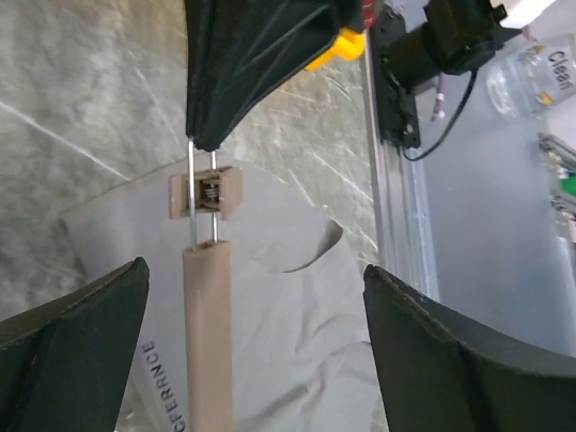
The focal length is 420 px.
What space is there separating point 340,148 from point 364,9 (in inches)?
11.07

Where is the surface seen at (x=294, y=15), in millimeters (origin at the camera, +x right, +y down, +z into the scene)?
(2, -78, 164)

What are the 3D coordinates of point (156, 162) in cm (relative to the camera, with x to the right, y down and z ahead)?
(-9.8, -4.0, 30.9)

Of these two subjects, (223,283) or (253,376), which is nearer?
(223,283)

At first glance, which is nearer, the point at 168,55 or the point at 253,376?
the point at 253,376

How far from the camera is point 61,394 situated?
0.087 meters

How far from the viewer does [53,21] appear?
11.24 inches

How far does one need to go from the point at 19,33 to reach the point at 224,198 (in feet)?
0.676

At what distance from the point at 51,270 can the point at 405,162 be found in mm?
403

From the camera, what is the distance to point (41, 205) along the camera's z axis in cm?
25.3

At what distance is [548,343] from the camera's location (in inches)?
25.36

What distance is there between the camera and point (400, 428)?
10.6 centimetres

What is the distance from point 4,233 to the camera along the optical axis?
23.7 cm

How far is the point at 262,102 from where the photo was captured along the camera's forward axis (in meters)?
0.392

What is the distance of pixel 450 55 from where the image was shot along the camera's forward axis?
44.3 cm

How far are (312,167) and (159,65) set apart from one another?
16.7cm

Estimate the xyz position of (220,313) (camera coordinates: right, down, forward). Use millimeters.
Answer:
(-32, 46, 196)

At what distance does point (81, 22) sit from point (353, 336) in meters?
0.341

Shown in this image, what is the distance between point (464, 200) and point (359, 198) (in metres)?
0.214

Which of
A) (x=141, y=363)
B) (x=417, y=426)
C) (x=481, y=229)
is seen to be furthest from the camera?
(x=481, y=229)

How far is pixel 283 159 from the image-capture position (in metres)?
0.391

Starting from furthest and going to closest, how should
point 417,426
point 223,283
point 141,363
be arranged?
point 141,363
point 223,283
point 417,426

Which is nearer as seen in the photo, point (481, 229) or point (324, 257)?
point (324, 257)
